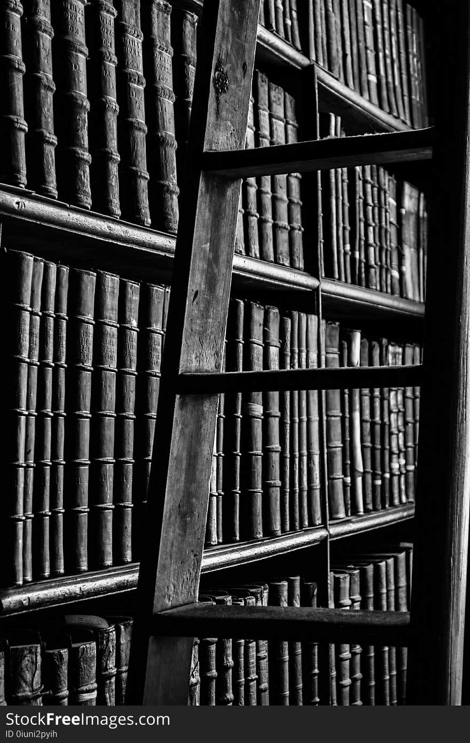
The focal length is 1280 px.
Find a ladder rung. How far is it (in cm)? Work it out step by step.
Position in the image: (285, 623)
Edge pixels: (156, 619), (410, 628)
Apparent span = √((410 − 156)² + (628 − 619)²) = 254 px
Real span ≈ 35.0 cm
Depth = focal length × real span / apparent span = 1280 × 35.0 / 254 = 176.4 cm
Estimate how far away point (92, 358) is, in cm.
226.3
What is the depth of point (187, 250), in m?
1.934
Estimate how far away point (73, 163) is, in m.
2.213
